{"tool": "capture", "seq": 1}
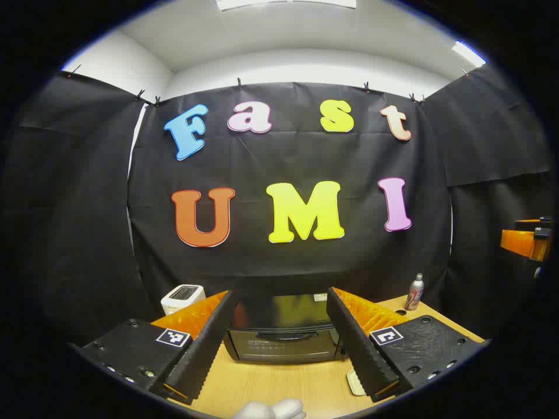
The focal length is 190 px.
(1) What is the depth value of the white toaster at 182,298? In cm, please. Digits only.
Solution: 49.1
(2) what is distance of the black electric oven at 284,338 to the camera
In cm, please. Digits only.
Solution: 29.9
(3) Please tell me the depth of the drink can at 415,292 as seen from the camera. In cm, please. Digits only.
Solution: 46.5
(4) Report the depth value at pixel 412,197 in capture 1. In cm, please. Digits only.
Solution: 74.7
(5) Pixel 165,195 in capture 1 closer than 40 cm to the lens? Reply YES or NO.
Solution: NO.
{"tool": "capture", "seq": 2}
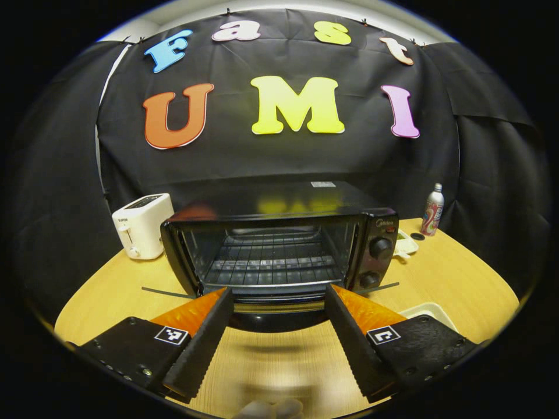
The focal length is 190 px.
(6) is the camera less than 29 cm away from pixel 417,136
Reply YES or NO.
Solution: NO.
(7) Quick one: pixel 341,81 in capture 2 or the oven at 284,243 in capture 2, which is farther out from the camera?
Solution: pixel 341,81 in capture 2
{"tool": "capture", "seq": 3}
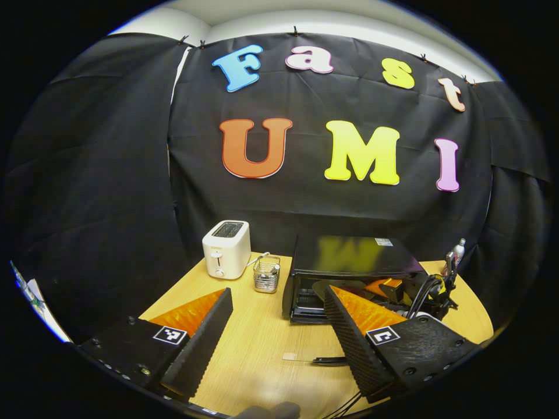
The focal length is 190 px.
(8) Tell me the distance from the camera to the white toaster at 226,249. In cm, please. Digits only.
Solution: 49.0
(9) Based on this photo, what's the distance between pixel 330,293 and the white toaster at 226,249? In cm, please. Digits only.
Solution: 41.1
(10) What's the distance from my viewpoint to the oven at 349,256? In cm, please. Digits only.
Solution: 38.6
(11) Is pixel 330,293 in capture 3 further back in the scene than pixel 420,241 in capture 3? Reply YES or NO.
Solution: NO.
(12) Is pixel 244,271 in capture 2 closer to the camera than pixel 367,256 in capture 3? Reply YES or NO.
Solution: YES.
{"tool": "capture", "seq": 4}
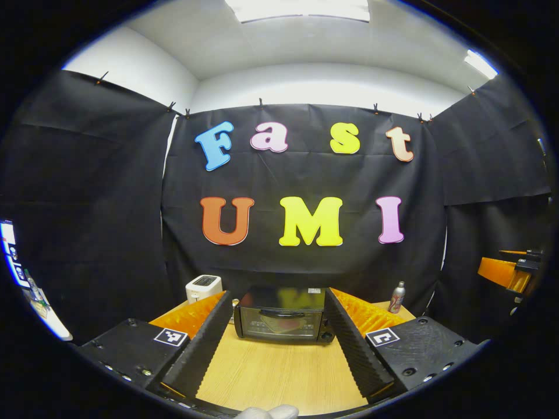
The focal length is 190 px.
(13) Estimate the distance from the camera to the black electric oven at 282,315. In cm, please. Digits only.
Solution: 45.4
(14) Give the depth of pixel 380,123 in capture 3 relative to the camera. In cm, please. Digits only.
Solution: 62.2
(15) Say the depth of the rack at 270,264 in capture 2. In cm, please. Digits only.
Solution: 32.9
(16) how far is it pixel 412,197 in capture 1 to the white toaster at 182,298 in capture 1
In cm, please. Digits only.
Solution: 108.5
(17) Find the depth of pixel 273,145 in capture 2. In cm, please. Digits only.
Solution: 59.5
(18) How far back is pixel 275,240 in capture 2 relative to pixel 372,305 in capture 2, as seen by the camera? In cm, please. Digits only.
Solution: 31.4
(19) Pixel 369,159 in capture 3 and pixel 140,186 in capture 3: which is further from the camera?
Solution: pixel 369,159 in capture 3
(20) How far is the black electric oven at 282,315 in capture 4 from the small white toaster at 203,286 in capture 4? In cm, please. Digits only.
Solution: 37.3
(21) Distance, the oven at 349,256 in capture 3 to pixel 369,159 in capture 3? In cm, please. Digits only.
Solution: 49.5
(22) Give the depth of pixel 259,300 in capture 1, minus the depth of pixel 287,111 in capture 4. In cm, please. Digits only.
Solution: -53.2
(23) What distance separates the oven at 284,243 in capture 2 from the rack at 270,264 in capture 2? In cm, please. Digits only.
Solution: 8.1
